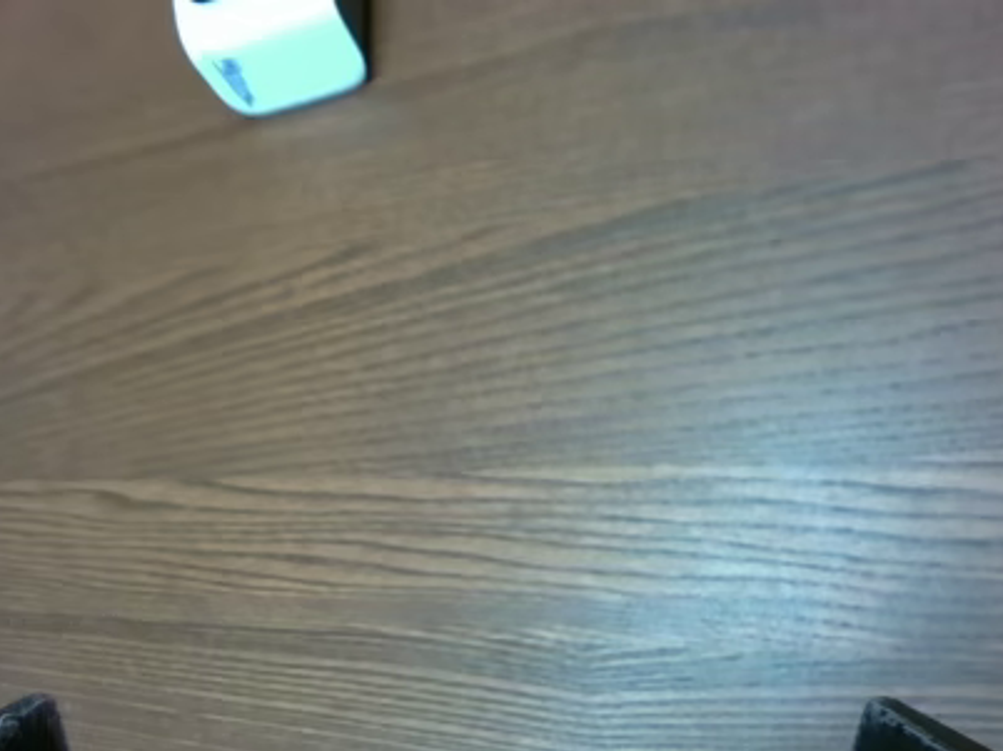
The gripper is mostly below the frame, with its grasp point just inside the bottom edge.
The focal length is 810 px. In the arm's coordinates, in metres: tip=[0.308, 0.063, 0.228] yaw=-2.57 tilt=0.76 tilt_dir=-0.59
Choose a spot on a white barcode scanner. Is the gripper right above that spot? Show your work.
White barcode scanner: pixel (275, 51)
Going straight down, the gripper lands at: (673, 682)
Error right in the image ≈ -0.178 m
Error up in the image ≈ 0.314 m
Image right, in the arm's axes = (cos(yaw), sin(yaw)) = (cos(-2.57), sin(-2.57)) = (-0.841, -0.541)
Image up, in the arm's axes = (-sin(yaw), cos(yaw)) = (0.541, -0.841)
Move = error right * image right + error up * image up = -0.178 * (-0.841, -0.541) + 0.314 * (0.541, -0.841) = (0.320, -0.168) m
Goal = tip + move = (0.308, 0.063) + (0.320, -0.168) = (0.628, -0.105) m
Distance to move = sqrt(0.320^2 + (-0.168)^2) = 0.361 m
Lined up (within 0.02 m)? 0.361 >= 0.02, so no
